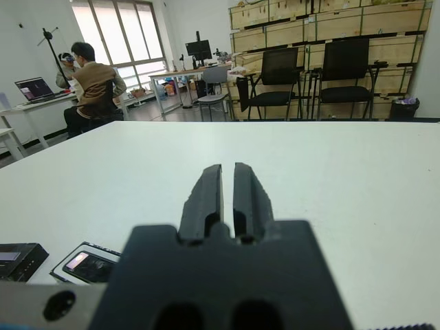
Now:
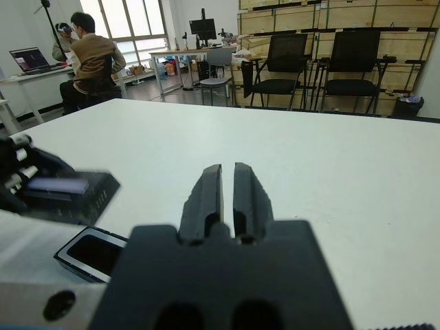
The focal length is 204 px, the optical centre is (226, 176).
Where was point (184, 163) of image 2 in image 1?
[179, 177]
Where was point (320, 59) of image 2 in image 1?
[312, 70]
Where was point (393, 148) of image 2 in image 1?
[382, 150]
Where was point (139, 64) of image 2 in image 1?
[139, 87]
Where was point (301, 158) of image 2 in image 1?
[291, 166]
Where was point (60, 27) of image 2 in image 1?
[62, 57]
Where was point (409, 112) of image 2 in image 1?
[406, 114]
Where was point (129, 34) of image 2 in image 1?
[129, 60]
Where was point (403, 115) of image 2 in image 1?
[400, 117]
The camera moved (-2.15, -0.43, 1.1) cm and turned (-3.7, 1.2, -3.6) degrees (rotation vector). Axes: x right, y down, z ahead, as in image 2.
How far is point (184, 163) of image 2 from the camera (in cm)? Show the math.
In image 1: (179, 177)
Lens distortion: small
With the camera's turn undone = (179, 177) rotated by (3.7, -1.2, 3.6) degrees = (175, 161)
Shift in x = 175 − 184 = -9 px, too small to triangulate
Estimated depth ≈ 40.3 cm
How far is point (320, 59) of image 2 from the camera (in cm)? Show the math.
In image 1: (312, 70)
Lens distortion: small
With the camera's turn undone = (312, 70) rotated by (3.7, -1.2, 3.6) degrees = (317, 59)
Shift in x = 317 − 320 = -3 px, too small to triangulate
Estimated depth ≈ 218.4 cm
